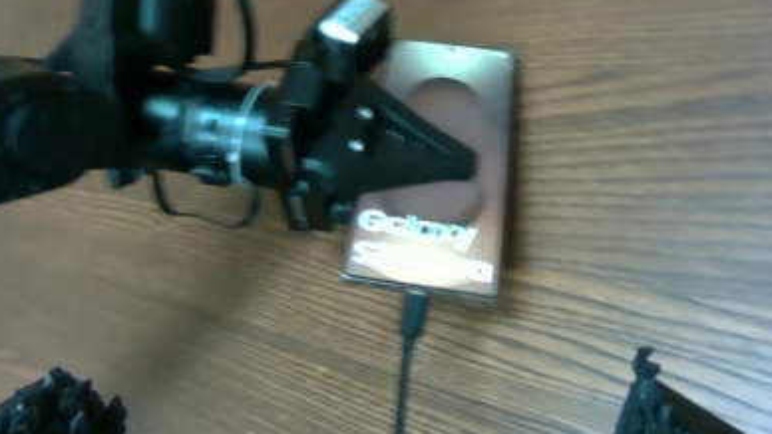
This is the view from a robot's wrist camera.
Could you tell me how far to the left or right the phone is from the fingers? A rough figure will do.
I'd say 3 centimeters to the right.

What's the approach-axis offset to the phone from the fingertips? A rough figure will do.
The phone is 22 centimeters ahead.

